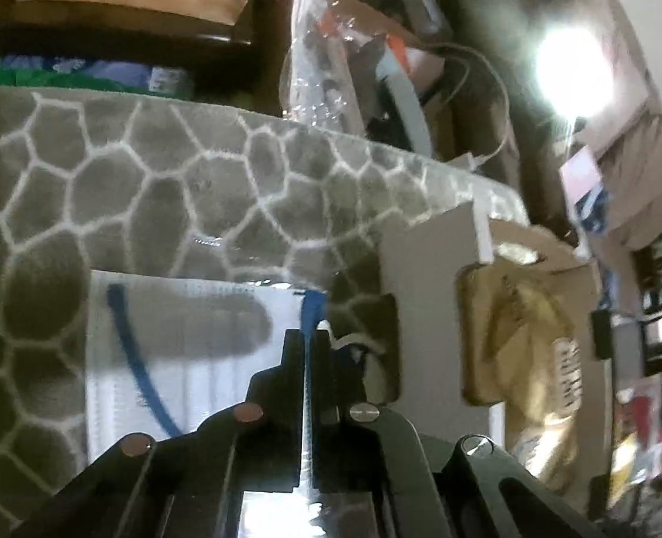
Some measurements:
does the point at (417, 244) sit closer to the lens than the blanket at (16, 200) does
Yes or no?

No

The point at (331, 292) and the point at (290, 90): which is further from the camera?

The point at (290, 90)

In terms of depth, which comes first from the camera: the point at (119, 65) or the point at (434, 175)?

The point at (434, 175)

Length of the straight line joining the point at (434, 175) and the blanket at (16, 200)? Give it in cm.

Approximately 23.4 centimetres

